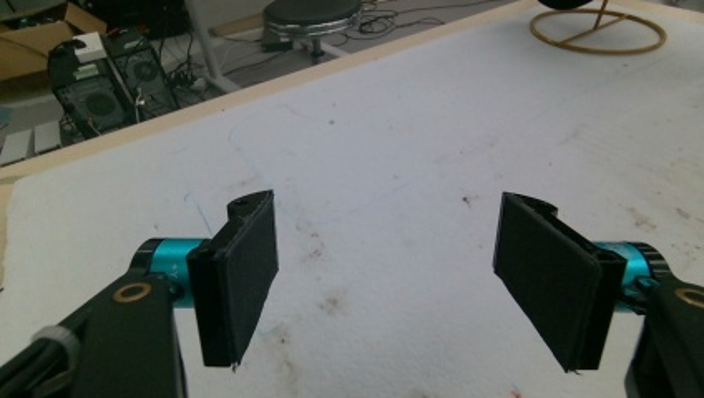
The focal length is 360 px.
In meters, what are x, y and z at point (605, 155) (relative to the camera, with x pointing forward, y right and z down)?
(0.295, 0.209, -0.036)

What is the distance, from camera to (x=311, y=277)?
0.228 m

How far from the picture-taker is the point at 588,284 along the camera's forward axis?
2.66 inches

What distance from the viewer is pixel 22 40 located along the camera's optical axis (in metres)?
1.726

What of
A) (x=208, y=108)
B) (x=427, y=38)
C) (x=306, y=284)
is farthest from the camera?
(x=427, y=38)

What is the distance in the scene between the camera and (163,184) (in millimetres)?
302

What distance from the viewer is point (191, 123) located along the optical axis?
1.210 feet

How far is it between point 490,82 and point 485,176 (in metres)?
0.161

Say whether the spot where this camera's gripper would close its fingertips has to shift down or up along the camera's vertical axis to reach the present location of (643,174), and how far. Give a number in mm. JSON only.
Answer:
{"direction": "up", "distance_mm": 26}

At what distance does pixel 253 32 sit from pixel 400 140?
234.2 centimetres

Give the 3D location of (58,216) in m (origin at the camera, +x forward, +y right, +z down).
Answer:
(0.282, -0.231, 0.014)

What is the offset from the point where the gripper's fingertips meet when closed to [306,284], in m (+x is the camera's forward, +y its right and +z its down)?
(0.111, -0.038, 0.046)

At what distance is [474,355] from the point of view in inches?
7.37

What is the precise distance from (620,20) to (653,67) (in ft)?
0.486

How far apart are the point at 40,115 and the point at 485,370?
2.194 m

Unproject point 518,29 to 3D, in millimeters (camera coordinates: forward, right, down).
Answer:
(496, 231, -236)

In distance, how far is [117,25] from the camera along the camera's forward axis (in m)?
2.228

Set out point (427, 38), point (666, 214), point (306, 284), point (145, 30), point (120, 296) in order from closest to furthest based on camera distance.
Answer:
point (120, 296), point (306, 284), point (666, 214), point (427, 38), point (145, 30)

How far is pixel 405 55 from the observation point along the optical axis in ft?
1.488

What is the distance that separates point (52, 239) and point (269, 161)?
0.171 metres

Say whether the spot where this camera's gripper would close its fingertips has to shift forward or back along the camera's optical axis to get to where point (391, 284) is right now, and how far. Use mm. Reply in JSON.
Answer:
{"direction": "forward", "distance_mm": 108}

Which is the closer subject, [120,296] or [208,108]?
[120,296]

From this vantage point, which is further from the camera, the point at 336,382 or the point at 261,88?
the point at 261,88

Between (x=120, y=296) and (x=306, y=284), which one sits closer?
(x=120, y=296)

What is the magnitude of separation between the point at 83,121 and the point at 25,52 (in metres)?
1.015

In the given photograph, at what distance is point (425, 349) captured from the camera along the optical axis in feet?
0.628

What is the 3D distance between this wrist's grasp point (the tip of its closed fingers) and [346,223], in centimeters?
14.6
